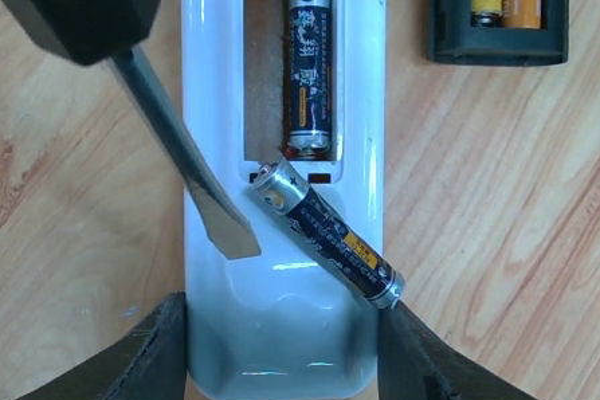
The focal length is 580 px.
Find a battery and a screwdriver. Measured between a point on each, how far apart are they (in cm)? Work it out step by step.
Battery: pixel (316, 223), depth ≈ 12.8 cm
Screwdriver: pixel (95, 11), depth ≈ 4.8 cm
Difference across the image ≈ 2.7 cm
Depth difference = 12.8 - 4.8 = 8.0 cm
Distance = √(difference across the image² + depth difference²) = √(2.7² + 8.0²) = 8.4 cm
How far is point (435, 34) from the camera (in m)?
0.152
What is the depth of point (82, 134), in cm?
14.6
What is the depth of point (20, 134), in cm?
14.4
